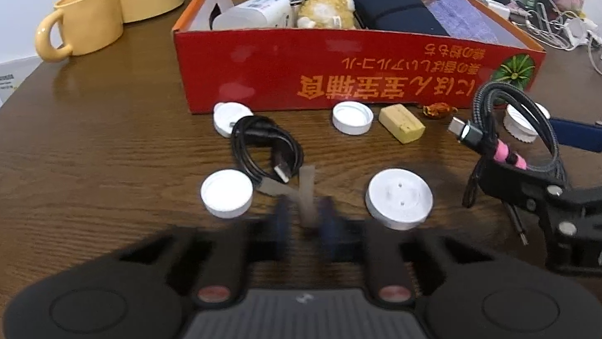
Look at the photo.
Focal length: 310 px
If a tool sweeps the yellow mug at column 83, row 20 leftward in the camera image, does the yellow mug at column 83, row 20 get closer to the wrapped candy at column 436, row 109?
=> no
If a function returns true when its first argument is farther from the camera, does `check(the yellow mug at column 83, row 20, the pale translucent strip at column 307, row 196)` return true?
=> yes
Splitting the picture with one vertical line so the yellow mug at column 83, row 20 and the pale translucent strip at column 307, row 196 land on different sides, which side gets the yellow mug at column 83, row 20: right or left?
=> left
If the pale translucent strip at column 307, row 196 were moved to exactly where the yellow mug at column 83, row 20 is, would it look smaller in the photo?
=> yes
Counting items across the picture from one side, which side, left or right, should you count from for the yellow eraser-like block at column 401, row 124 to be counted before the pale translucent strip at column 307, row 196?
=> right
If the camera wanted to lean toward the yellow eraser-like block at column 401, row 124, which way would it lean, right or left?
=> right
